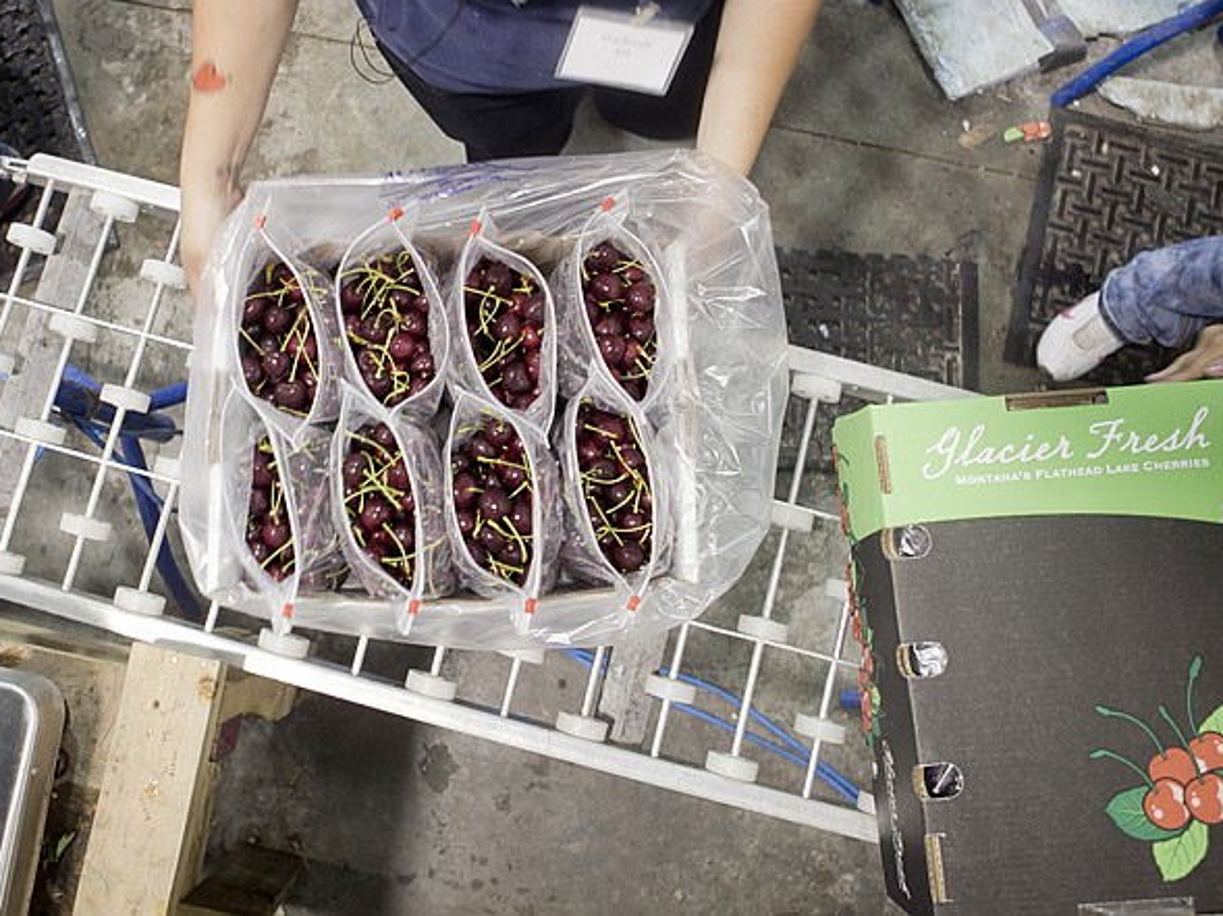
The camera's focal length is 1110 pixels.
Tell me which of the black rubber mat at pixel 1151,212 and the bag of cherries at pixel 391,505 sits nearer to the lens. bag of cherries
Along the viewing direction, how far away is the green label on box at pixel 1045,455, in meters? 1.03
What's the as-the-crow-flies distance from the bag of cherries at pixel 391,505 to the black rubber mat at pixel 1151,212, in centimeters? 148
